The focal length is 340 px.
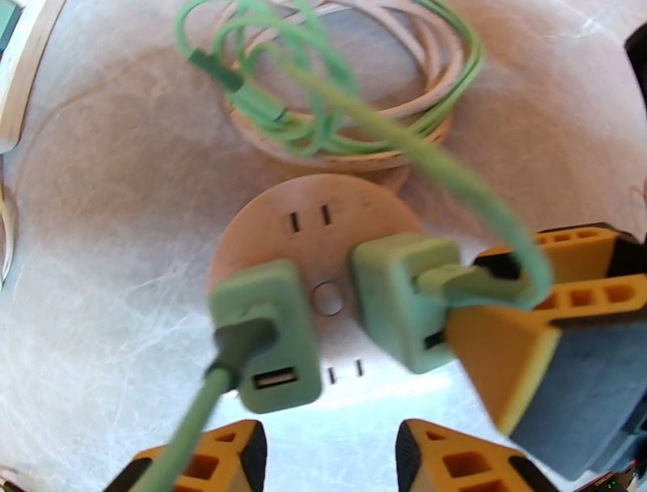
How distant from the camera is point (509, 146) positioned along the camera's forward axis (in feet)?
0.56

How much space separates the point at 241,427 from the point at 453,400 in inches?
5.76

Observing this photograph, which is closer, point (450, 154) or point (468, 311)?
point (468, 311)

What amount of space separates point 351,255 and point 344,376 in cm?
5.2

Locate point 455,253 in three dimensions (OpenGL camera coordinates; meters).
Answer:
(0.039, 0.002, -0.097)

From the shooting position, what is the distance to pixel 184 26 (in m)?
0.15

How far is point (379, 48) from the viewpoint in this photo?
16.1 centimetres

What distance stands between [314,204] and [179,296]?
0.290ft

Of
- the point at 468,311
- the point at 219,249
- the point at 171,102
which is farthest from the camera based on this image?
the point at 171,102

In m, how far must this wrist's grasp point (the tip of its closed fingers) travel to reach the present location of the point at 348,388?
0.05

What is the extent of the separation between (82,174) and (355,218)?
161 mm

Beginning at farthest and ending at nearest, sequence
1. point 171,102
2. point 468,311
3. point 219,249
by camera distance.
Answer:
1. point 171,102
2. point 219,249
3. point 468,311

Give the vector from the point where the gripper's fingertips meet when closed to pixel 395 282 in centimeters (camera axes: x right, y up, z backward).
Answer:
(1.8, 4.2, -0.6)

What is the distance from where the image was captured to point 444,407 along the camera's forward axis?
181 millimetres

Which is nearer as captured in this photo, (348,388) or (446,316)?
(446,316)

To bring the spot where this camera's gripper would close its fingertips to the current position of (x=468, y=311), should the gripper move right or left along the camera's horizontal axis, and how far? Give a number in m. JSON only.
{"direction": "right", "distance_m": 0.038}

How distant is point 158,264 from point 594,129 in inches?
12.05

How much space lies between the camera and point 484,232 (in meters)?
0.17

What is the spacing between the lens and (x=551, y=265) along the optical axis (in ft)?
0.34

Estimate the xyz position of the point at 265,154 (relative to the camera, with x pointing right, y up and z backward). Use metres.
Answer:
(-0.030, 0.053, -0.163)

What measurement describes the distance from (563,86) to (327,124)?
0.18 m

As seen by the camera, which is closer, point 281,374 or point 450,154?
point 281,374

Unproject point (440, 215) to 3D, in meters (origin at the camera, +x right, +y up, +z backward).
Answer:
(0.060, 0.023, -0.171)

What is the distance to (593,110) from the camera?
172 mm

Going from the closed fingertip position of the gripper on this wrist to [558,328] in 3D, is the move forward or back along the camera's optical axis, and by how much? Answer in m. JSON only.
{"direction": "back", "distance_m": 0.031}

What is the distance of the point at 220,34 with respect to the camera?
0.15m

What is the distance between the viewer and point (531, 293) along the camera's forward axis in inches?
2.73
